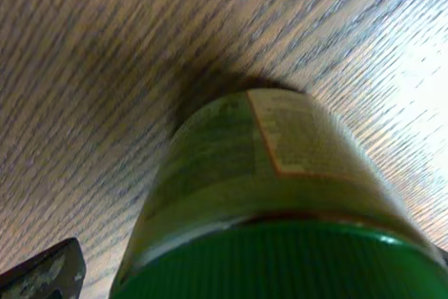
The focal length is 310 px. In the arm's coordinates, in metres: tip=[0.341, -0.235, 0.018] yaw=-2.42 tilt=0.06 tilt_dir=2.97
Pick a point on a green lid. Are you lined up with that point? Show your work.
Green lid: at (292, 266)
Going straight down, the gripper lands at: (245, 199)
Error right in the image ≈ 0.005 m
Error up in the image ≈ 0.041 m (measured parallel to the ground, though from here the point appears below the landing spot)
Image right, in the arm's axes = (cos(yaw), sin(yaw)) = (cos(-2.42), sin(-2.42)) = (-0.751, -0.661)
Image up, in the arm's axes = (-sin(yaw), cos(yaw)) = (0.661, -0.751)
Move = error right × image right + error up × image up = 0.005 × (-0.751, -0.661) + 0.041 × (0.661, -0.751) = (0.023, -0.034) m
Goal = tip + move = (0.341, -0.235) + (0.023, -0.034) = (0.364, -0.269) m
Distance to move = √(0.023² + (-0.034)²) = 0.041 m
Lined up (within 0.02 m)? 0.041 ≥ 0.02, so no
